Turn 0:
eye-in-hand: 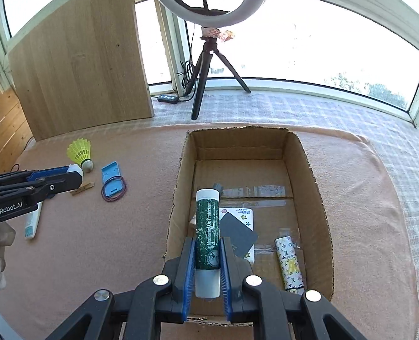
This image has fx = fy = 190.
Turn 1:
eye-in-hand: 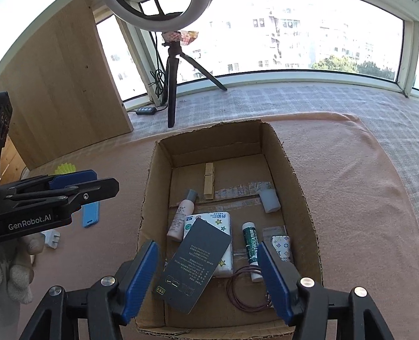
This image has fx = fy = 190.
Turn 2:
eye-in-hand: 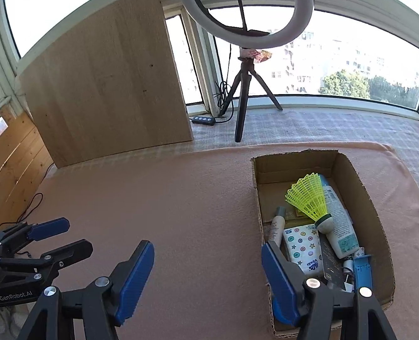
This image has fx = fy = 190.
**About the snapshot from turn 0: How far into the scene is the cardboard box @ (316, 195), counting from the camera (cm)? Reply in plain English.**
Roughly 20.8 centimetres from the viewpoint.

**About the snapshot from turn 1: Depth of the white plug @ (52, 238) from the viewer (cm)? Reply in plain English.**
Approximately 26.7 centimetres.

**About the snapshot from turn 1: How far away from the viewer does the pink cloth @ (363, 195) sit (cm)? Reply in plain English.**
Around 22.0 centimetres.

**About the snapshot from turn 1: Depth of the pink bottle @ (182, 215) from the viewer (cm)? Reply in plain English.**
Estimated at 23.7 centimetres.

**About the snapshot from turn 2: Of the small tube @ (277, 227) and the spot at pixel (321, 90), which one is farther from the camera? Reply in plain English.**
Looks like the spot at pixel (321, 90).

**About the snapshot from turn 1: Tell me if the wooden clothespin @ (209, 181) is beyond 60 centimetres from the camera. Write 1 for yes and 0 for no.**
0

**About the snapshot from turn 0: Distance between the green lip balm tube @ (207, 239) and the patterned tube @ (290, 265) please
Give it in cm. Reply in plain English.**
I get 14.5 centimetres.

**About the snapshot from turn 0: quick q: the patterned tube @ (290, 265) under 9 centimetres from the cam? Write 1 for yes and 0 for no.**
0

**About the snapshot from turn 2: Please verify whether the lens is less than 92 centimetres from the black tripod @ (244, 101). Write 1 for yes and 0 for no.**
1

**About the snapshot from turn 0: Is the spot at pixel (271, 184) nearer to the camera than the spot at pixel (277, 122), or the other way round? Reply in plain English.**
The spot at pixel (271, 184), by the look of it.

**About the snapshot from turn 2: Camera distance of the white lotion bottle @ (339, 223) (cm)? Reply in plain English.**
21.8 centimetres or so.

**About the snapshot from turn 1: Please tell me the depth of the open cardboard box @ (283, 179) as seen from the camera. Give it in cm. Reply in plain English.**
It's about 22.6 centimetres away.

